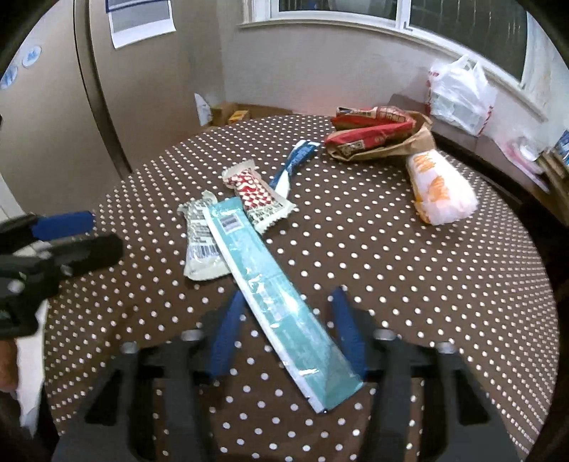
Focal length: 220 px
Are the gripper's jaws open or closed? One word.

Open

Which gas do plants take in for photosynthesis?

Carbon dioxide

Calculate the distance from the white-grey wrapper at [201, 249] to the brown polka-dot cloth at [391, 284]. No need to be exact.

Straight line: 12 centimeters.

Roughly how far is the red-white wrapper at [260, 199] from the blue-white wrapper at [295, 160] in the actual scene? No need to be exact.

Roughly 6 centimeters in a straight line.

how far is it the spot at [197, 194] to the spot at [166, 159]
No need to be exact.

The distance is about 9 centimeters.

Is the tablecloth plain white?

No, it's brown with dots.

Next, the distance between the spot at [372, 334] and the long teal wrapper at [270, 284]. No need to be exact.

6 centimeters

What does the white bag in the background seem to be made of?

It seems to be made of thin plastic.

